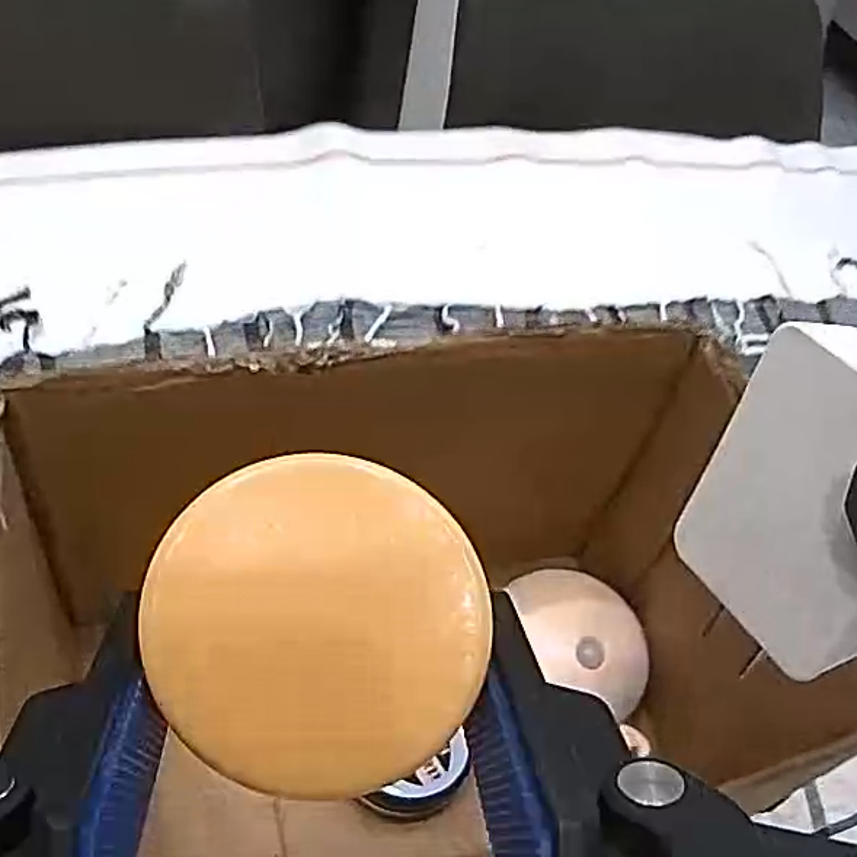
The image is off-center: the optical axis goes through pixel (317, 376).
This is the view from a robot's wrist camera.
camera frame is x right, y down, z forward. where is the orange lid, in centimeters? (0.0, 2.5, 9.4)
